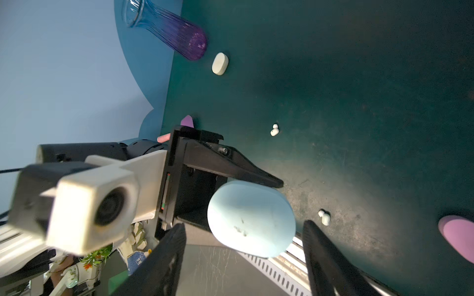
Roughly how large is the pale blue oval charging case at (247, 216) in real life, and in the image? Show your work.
Physical span ~ 6.0 cm
Endpoints: (208, 205), (295, 231)
Apparent span = sqrt((295 - 208)**2 + (231 - 205)**2) = 91 px
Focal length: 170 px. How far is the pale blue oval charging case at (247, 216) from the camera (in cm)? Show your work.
Distance from the camera = focal length * physical span / apparent span = 170 * 6.0 / 91 = 11.2 cm
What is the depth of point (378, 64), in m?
0.315
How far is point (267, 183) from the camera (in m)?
0.130
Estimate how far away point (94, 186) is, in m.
0.077
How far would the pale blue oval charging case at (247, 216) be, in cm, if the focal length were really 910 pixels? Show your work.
Distance from the camera = focal length * physical span / apparent span = 910 * 6.0 / 91 = 60.0 cm
